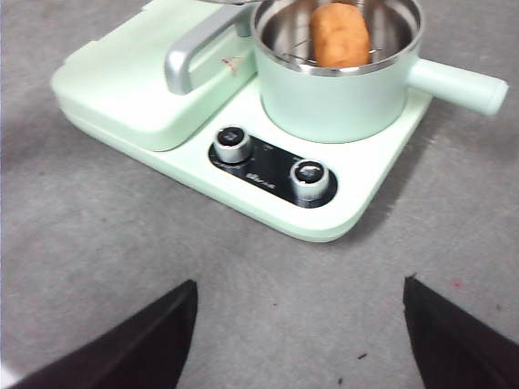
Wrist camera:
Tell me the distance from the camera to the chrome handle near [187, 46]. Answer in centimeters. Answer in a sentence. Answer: The chrome handle near [187, 46] sits 38.3 centimeters from the camera.
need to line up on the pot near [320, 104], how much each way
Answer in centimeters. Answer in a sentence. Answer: The end effector points straight at the pot after shifting 1.9 centimeters to the right and 1.5 centimeters up.
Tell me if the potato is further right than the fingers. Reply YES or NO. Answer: YES
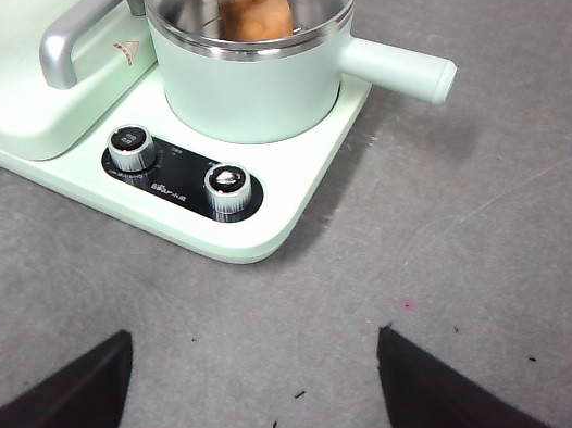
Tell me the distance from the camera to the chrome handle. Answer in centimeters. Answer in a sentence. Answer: The chrome handle sits 36.4 centimeters from the camera.
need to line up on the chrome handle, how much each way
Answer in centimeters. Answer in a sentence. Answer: The end effector points straight at the chrome handle after shifting 14.1 centimeters to the left and 7.2 centimeters up.
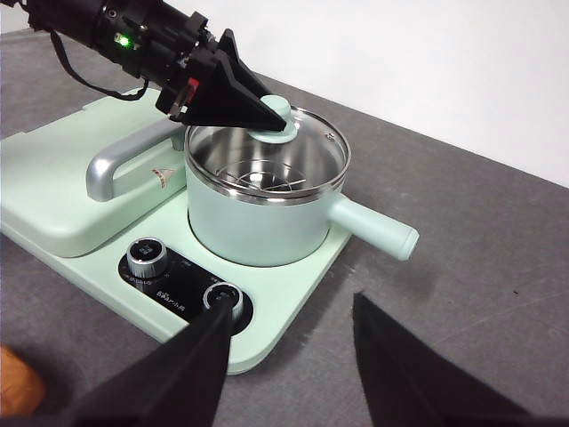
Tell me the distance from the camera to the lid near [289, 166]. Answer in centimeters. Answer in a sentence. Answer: The lid near [289, 166] sits 42.8 centimeters from the camera.
